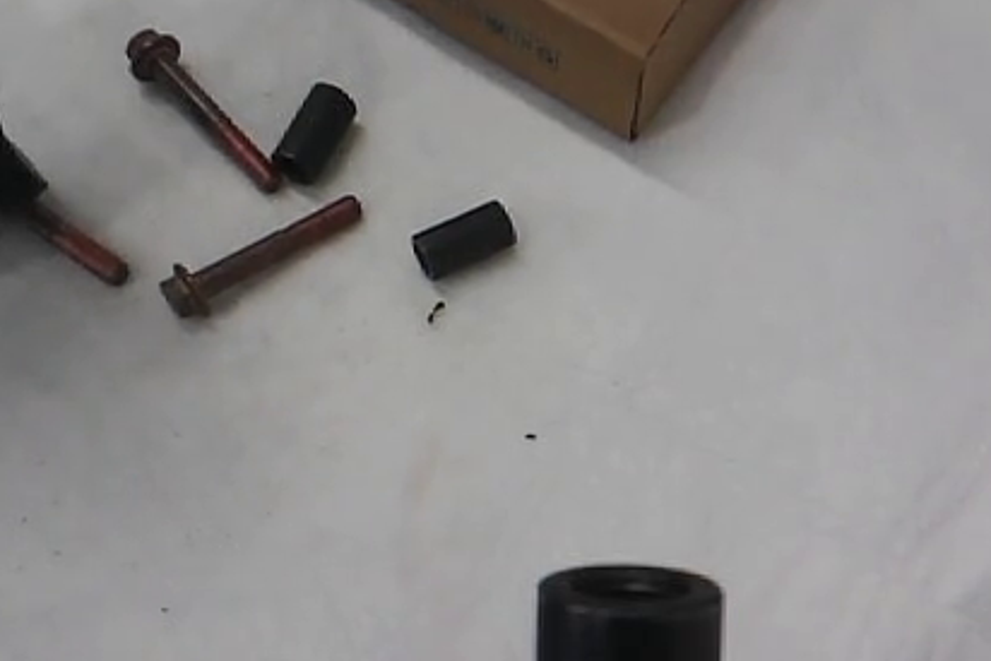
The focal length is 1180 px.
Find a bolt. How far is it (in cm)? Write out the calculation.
Pixel: (152, 51)
Endpoints: (132, 37), (267, 157)
Apparent size = sqrt((267 - 132)**2 + (157 - 37)**2) = 181 px
True size ~ 6.2 cm
Depth = focal length * true size / apparent size = 1180 * 6.2 / 181 = 40.4 cm
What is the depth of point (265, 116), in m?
0.427
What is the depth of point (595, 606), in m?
0.106
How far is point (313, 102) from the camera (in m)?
0.418
